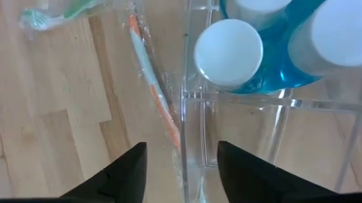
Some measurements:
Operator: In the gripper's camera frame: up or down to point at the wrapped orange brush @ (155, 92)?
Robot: Up
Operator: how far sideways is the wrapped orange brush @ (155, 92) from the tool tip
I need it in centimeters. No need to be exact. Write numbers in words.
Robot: Left: two centimetres
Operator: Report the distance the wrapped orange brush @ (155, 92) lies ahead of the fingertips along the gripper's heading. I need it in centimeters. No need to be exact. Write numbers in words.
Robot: Eight centimetres
